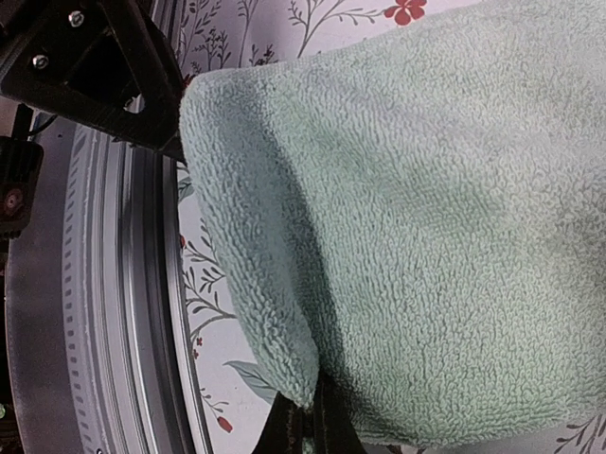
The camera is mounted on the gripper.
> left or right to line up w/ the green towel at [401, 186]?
right
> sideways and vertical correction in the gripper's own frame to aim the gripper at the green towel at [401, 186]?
right by 2.7 centimetres, up by 5.8 centimetres
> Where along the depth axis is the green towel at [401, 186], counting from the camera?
around 9.1 centimetres
